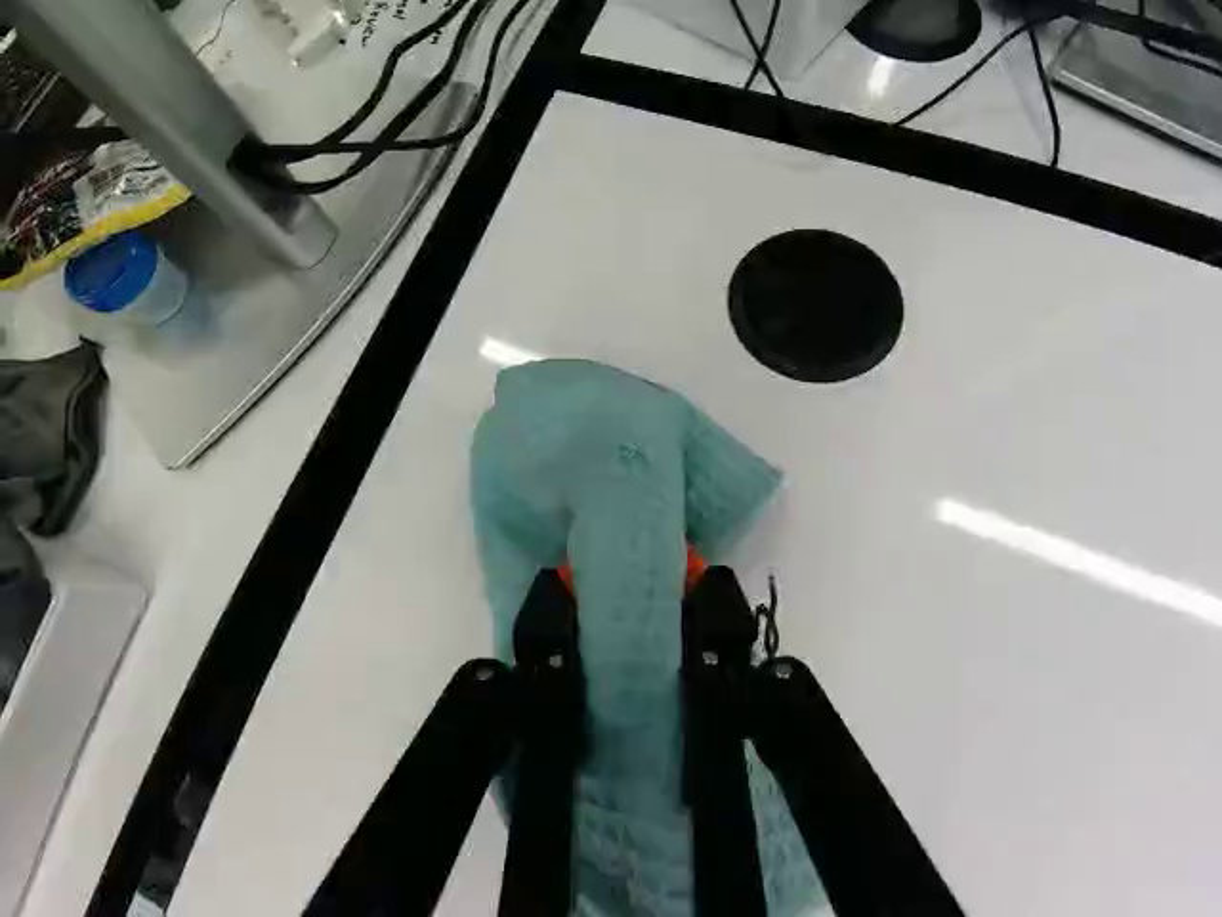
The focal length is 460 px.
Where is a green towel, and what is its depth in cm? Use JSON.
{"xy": [600, 472], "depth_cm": 14.4}
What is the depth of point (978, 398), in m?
0.22
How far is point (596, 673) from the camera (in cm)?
11.0
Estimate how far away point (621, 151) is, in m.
0.27
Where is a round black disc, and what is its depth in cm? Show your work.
Pixel: (816, 300)
Endpoints: (730, 305), (902, 305)
Span in the image = 902 - 730 = 172 px
True span: about 8.9 cm
Depth = focal length * true span / span in the image = 460 * 8.9 / 172 = 23.8 cm
